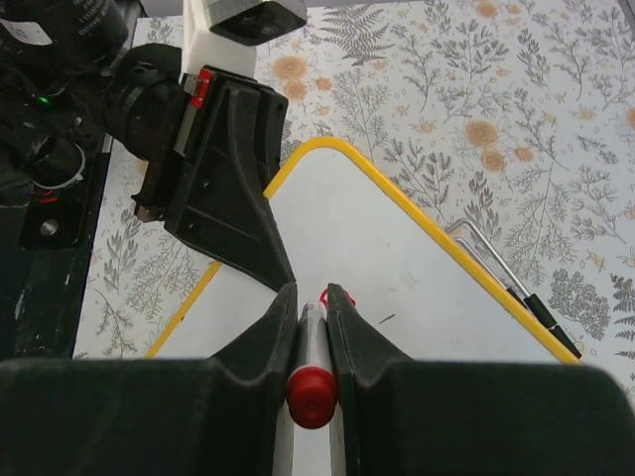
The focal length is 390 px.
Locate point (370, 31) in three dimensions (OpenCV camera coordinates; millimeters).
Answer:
(75, -300, 549)

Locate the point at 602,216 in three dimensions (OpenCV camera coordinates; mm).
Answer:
(317, -29, 429)

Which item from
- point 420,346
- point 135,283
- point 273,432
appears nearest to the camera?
point 273,432

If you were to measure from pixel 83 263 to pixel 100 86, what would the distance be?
258 mm

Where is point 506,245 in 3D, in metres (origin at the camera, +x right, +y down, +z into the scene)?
(0.204, 0.003, 0.420)

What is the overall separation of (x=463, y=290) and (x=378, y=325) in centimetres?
5.1

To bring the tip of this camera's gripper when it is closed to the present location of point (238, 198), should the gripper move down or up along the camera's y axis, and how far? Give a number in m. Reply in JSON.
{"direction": "up", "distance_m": 0.044}

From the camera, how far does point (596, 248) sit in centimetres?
41.5

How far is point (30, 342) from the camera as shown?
0.40 m

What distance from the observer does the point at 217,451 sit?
0.143 feet

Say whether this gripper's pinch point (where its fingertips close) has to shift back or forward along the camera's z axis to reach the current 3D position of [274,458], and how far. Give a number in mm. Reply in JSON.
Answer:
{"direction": "back", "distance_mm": 84}

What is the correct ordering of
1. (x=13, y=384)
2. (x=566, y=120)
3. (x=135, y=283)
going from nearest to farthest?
(x=13, y=384) → (x=135, y=283) → (x=566, y=120)

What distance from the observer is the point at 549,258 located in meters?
0.41

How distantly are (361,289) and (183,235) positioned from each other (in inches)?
4.46

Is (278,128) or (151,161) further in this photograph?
(278,128)

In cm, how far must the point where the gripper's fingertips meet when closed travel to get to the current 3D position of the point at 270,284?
9.2

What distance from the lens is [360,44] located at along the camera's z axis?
54.0 centimetres

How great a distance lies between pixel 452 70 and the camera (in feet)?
1.69

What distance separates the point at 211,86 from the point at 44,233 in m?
0.35

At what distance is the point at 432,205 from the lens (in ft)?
1.45

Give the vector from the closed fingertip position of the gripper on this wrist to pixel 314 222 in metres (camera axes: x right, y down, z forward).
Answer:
(-0.001, -0.030, 0.076)

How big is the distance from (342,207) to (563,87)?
0.45m

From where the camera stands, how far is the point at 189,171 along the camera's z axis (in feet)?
0.73

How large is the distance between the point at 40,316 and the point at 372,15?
57.5 cm

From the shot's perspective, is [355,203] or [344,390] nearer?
[344,390]

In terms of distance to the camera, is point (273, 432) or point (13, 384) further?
point (273, 432)

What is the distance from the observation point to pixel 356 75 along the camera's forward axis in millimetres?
518
